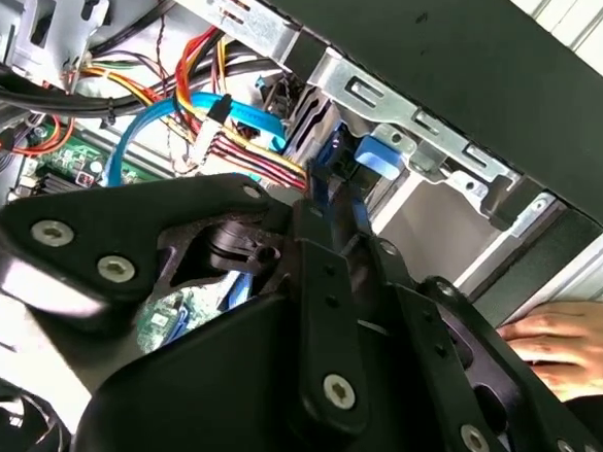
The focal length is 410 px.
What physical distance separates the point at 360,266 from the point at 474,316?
35mm

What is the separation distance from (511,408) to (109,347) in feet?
0.28

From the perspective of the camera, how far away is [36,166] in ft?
0.97

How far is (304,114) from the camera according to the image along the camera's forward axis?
21.5 centimetres

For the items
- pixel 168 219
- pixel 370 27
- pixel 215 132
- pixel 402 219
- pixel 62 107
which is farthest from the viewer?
pixel 402 219

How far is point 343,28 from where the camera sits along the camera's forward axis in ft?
0.37

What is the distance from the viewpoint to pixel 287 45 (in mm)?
121

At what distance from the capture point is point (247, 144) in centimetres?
15.1

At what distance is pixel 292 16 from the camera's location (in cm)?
11.2

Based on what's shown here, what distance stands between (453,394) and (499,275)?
10.1 cm

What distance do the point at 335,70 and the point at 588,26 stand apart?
0.851ft

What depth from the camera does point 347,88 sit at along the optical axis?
12.7cm

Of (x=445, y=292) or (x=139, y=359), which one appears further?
(x=445, y=292)

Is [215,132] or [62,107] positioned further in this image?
[62,107]

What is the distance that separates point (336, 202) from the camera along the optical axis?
0.15 meters

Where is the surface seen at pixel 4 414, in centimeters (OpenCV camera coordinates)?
(-24.5, 15.5, 33.5)

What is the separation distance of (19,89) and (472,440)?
0.23 metres

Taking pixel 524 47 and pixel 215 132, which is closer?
pixel 524 47

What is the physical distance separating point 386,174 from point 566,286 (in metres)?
0.34

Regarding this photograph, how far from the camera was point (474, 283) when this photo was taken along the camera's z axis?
16.8cm

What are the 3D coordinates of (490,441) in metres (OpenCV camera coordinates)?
(0.032, 0.036, 0.069)

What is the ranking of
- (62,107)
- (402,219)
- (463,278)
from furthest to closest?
(402,219) → (62,107) → (463,278)

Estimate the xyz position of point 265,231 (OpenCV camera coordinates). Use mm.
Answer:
(-10, 1, 109)
